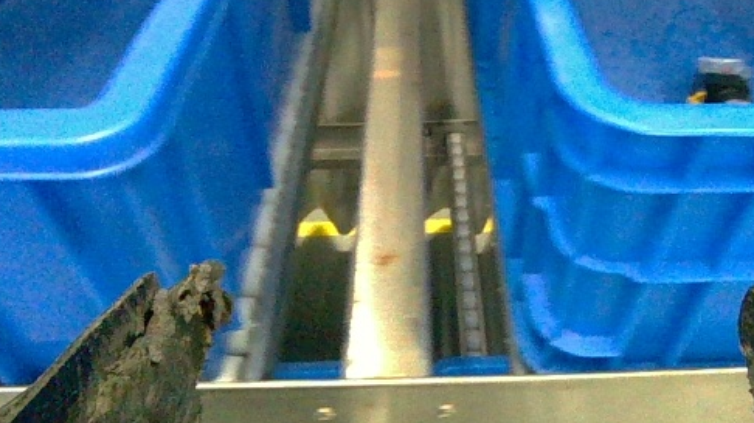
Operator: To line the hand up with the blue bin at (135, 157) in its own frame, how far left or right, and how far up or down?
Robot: You'd move 10.2cm left and 3.1cm down.
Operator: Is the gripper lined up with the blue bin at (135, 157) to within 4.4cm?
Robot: No
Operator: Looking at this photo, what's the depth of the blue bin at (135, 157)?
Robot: It's 20.1cm away.
